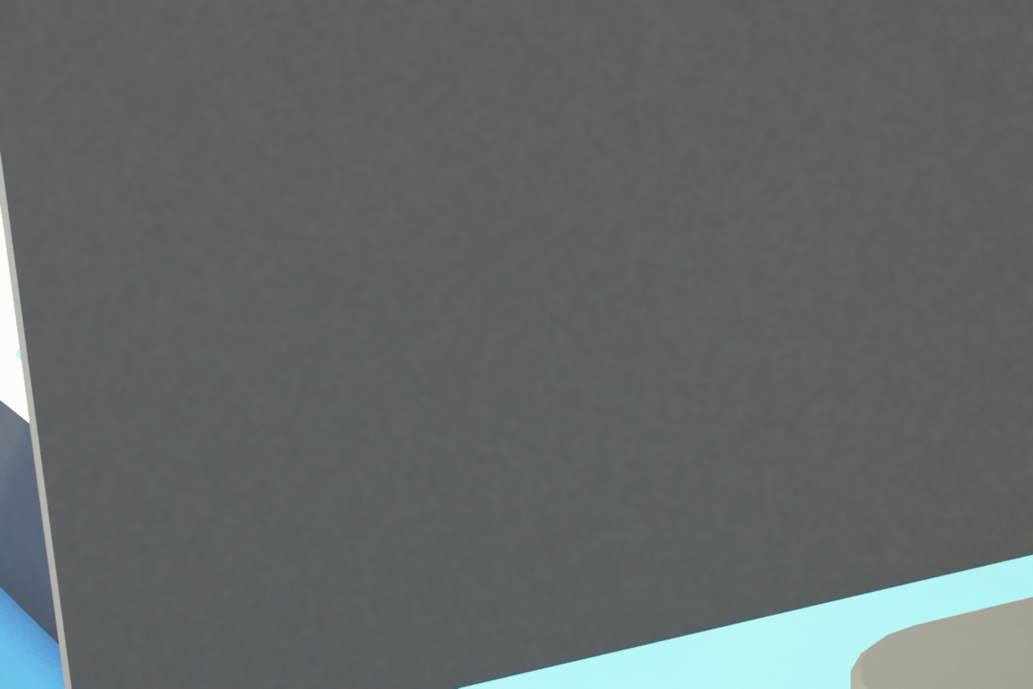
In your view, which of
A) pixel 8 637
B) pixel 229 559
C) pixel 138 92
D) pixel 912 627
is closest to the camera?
pixel 138 92

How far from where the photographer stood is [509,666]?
13.58 inches

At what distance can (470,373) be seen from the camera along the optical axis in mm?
325

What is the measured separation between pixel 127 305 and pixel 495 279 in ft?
0.178

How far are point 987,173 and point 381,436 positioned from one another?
0.345ft

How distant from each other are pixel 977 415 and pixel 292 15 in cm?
13.6

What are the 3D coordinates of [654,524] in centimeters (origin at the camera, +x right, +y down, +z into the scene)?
(2.2, 2.8, 34.6)

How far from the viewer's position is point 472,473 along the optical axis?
0.331 meters

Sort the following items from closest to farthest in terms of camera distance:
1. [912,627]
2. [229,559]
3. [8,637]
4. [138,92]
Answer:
1. [138,92]
2. [229,559]
3. [912,627]
4. [8,637]

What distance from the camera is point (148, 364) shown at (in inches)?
12.07

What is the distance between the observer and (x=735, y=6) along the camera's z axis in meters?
0.321

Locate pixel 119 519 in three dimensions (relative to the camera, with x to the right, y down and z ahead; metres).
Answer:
(-0.056, 0.025, 0.313)

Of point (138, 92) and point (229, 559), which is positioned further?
point (229, 559)

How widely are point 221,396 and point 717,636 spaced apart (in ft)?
0.721

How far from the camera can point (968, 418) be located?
1.187ft

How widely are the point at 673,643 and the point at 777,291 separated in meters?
0.180

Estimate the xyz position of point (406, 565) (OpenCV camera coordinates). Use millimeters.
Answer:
(-17, 33, 332)

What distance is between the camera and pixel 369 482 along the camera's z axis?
32.5 centimetres

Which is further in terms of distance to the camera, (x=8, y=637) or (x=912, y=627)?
(x=8, y=637)

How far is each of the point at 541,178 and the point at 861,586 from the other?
0.314 feet

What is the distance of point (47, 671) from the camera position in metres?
2.059

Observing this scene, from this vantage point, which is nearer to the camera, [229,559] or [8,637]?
[229,559]

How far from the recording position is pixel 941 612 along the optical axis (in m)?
0.511
